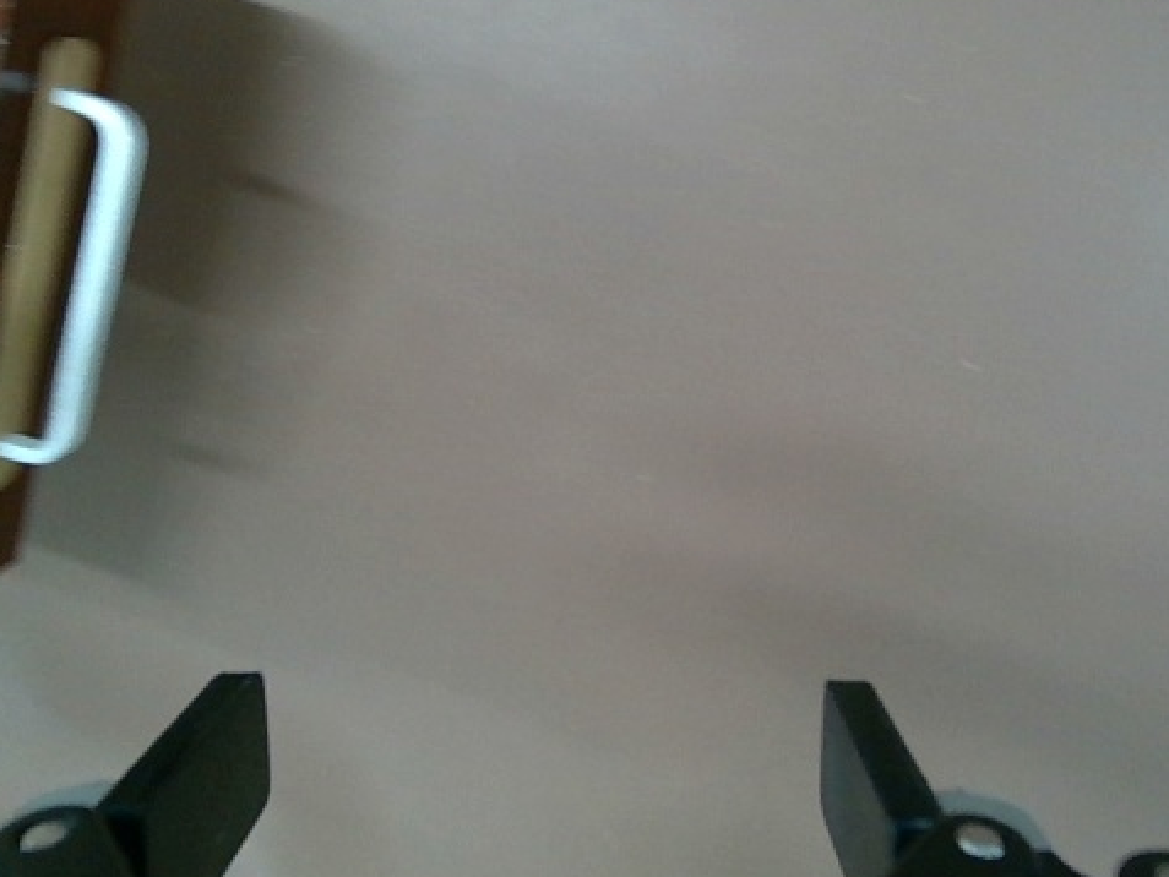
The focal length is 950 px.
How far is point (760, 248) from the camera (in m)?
0.511
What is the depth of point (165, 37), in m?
0.527
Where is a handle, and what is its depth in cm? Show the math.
Position in the image: (74, 297)
Endpoints: (43, 465), (104, 95)
Size in pixels = sqrt((104 - 43)^2 + (465 - 95)^2) = 375 px
Real size: about 16.4 cm
Distance from the camera = focal length * real size / size in pixels = 950 * 16.4 / 375 = 41.5 cm
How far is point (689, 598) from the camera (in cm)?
55.6
